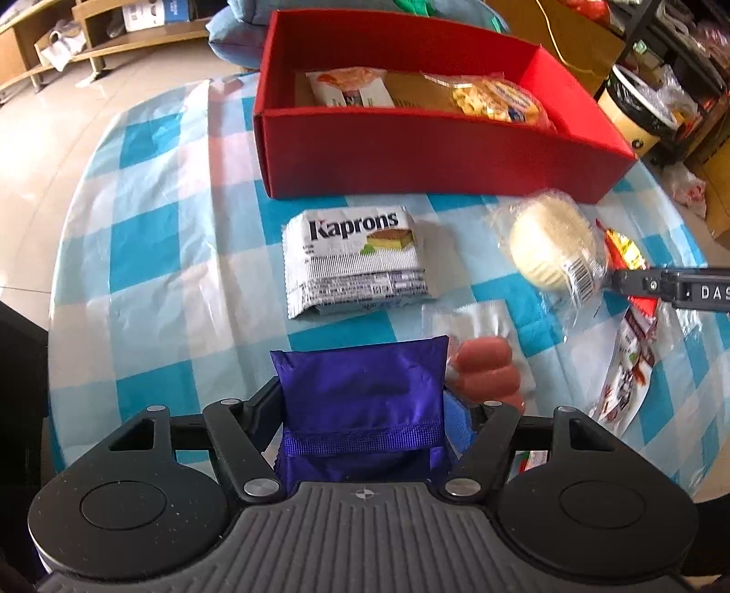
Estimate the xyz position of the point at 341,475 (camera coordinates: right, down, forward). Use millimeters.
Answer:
(-9, 65, 122)

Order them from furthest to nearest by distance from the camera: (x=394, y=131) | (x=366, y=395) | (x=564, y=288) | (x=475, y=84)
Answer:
(x=475, y=84), (x=564, y=288), (x=394, y=131), (x=366, y=395)

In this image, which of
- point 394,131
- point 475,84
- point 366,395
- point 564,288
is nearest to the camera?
point 366,395

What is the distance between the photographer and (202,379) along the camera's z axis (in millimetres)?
163

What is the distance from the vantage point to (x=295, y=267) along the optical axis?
0.182 metres

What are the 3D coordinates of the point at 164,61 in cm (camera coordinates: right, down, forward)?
(-59.2, -72.8, 67.5)

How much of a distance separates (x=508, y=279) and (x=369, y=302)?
98 mm

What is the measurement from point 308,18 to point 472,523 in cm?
34.9

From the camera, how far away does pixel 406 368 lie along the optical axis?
0.135 meters

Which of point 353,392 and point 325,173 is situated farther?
point 325,173

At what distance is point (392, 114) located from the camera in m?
0.155

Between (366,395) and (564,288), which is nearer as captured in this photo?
(366,395)

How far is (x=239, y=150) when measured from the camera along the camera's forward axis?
8.62 inches

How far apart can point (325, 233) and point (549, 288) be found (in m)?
0.142

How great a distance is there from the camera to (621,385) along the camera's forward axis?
7.08 inches

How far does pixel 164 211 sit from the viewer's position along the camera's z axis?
194 mm

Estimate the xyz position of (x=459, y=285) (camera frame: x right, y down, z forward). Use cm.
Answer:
(5.7, -1.4, 20.2)

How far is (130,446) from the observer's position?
72 millimetres

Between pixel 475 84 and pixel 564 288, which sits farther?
pixel 475 84

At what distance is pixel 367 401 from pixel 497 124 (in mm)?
165

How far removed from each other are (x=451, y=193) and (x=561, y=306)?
111 millimetres

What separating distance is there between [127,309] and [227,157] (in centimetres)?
12.7

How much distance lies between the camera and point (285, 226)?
0.641ft
